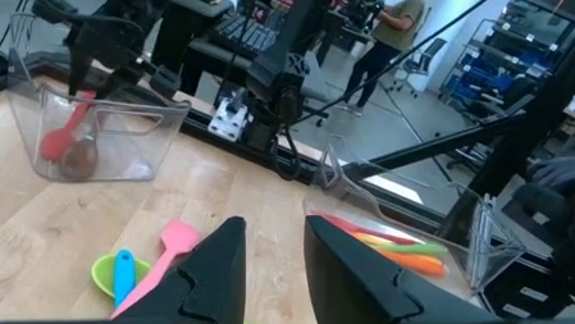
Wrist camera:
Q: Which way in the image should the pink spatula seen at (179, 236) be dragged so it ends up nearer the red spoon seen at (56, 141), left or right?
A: Left.
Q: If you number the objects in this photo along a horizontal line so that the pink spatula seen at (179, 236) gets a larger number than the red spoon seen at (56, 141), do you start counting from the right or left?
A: Left.
